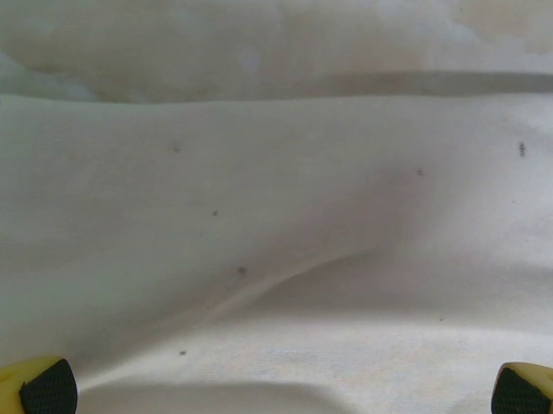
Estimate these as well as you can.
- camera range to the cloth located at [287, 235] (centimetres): 12.5
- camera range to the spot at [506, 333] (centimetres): 13.6
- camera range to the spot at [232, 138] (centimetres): 12.2
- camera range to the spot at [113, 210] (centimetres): 11.9
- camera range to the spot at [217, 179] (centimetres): 12.2
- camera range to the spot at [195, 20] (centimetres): 12.0
